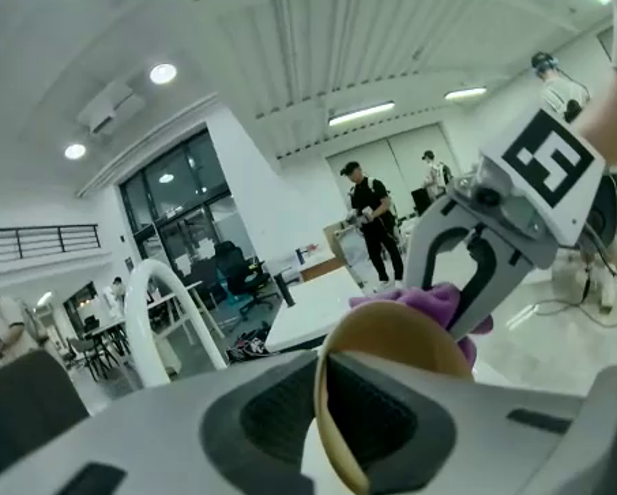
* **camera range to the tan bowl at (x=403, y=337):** 13.2 cm
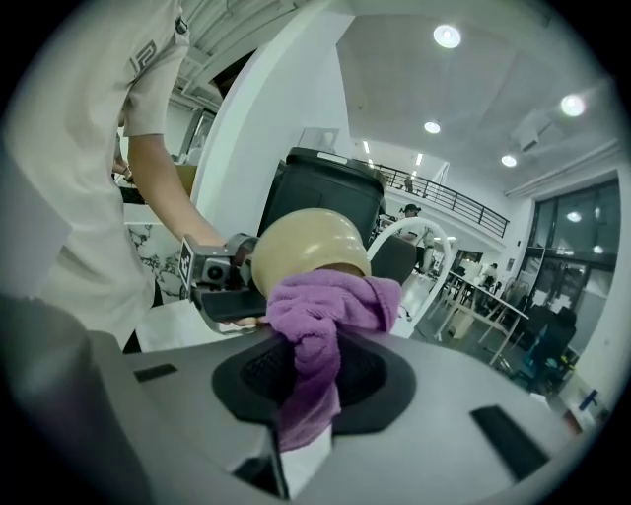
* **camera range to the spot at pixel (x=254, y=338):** 7.4 cm
